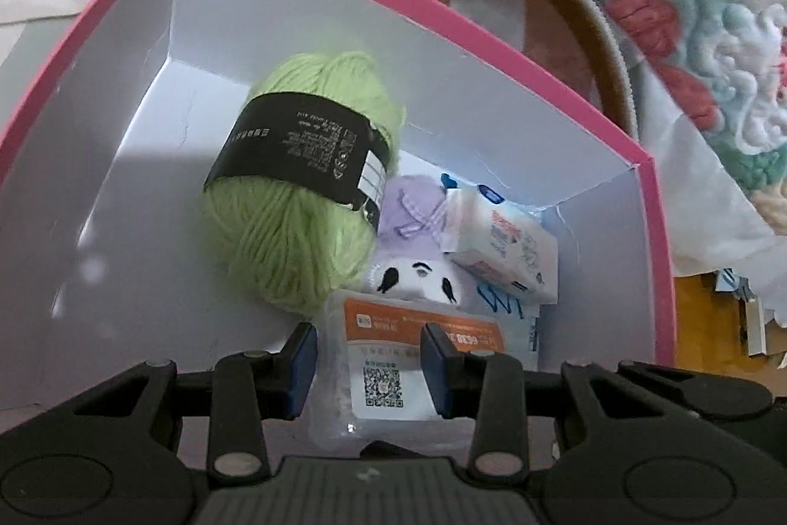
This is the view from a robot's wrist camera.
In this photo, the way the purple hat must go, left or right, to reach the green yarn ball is left.
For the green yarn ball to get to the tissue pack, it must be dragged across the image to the right.
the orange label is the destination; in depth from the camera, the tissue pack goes closer
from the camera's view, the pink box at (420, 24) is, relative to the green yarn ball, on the right.
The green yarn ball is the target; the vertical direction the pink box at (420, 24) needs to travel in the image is down.
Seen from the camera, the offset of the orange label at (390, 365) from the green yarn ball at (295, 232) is 3 cm to the right, 5 cm down and 1 cm back.
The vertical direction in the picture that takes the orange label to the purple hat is up.
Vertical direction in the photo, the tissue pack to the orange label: down.
